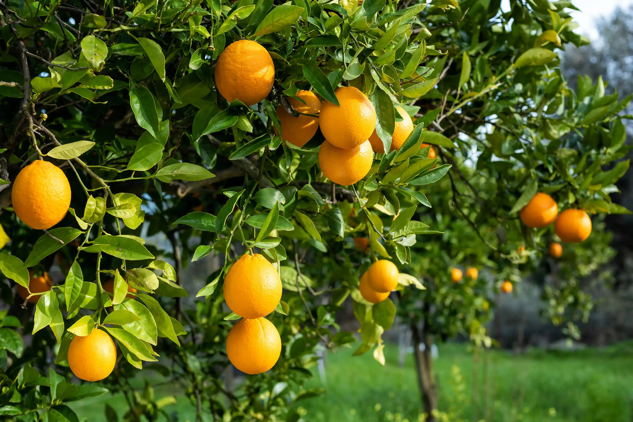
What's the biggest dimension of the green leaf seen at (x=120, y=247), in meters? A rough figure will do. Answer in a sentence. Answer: The true length of the green leaf seen at (x=120, y=247), not its pixel size, is 0.08 meters.
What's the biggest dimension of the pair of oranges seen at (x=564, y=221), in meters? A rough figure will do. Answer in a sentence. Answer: The true length of the pair of oranges seen at (x=564, y=221), not its pixel size, is 0.15 meters.
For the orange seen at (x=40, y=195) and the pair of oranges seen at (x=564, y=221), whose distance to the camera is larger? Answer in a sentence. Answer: Between the orange seen at (x=40, y=195) and the pair of oranges seen at (x=564, y=221), the object deeper in the scene is the pair of oranges.
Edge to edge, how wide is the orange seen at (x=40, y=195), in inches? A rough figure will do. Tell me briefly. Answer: For the orange seen at (x=40, y=195), the width is 3 inches.
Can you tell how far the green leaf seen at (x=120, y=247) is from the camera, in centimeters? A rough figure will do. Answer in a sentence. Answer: From the viewpoint of this photo, the green leaf seen at (x=120, y=247) is 88 centimeters away.
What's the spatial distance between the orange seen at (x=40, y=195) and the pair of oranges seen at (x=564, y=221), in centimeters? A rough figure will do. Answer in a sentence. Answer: Measured point to point, the orange seen at (x=40, y=195) and the pair of oranges seen at (x=564, y=221) are 106 centimeters apart.
